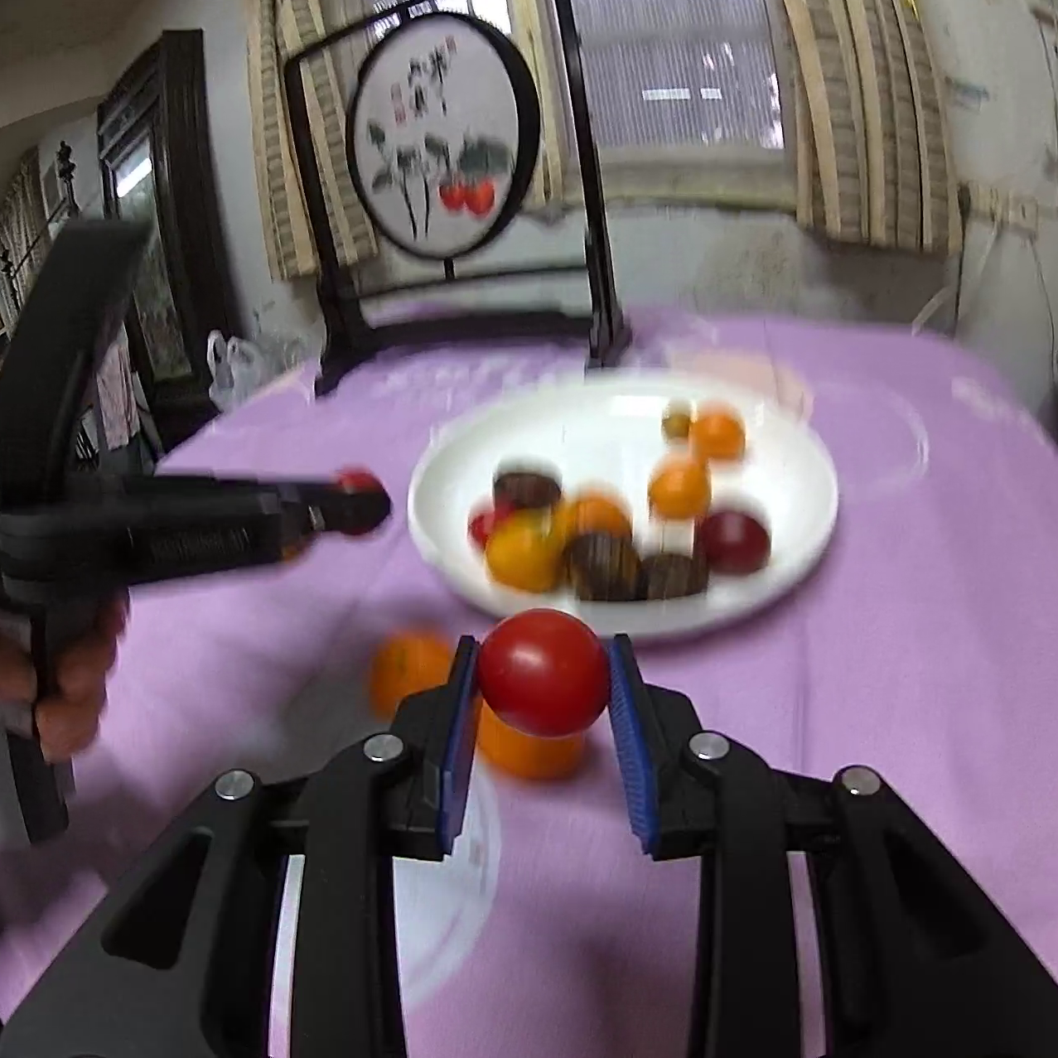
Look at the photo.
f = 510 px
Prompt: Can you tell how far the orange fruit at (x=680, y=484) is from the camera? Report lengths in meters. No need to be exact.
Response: Roughly 0.27 meters from the viewpoint.

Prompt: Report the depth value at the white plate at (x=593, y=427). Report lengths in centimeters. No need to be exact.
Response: It's about 38 centimeters away.

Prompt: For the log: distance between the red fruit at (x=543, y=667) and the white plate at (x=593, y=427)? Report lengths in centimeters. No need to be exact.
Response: Somewhere around 30 centimeters.

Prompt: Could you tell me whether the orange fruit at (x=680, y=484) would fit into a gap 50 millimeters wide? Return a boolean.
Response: true

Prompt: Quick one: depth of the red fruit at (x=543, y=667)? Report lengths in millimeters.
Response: Its depth is about 106 millimeters.

